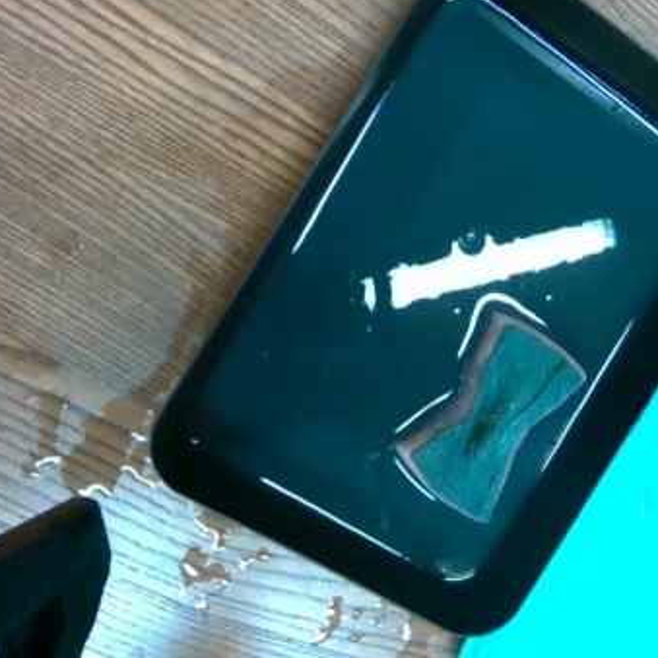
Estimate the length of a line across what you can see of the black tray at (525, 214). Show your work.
Physical span ≈ 28.4 cm
Edge pixels: (308, 556), (632, 42)
Span in pixels = √((632 − 308)² + (556 − 42)²) = 608 px
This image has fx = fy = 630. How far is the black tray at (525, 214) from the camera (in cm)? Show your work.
Depth = focal length × physical span / span in pixels = 630 × 28.4 / 608 = 29.4 cm
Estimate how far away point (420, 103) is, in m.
0.298
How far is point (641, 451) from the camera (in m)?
0.336
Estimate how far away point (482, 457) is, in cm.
32.2
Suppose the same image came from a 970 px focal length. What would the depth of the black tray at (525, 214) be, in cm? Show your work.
Depth = focal length × physical span / span in pixels = 970 × 28.4 / 608 = 45.3 cm
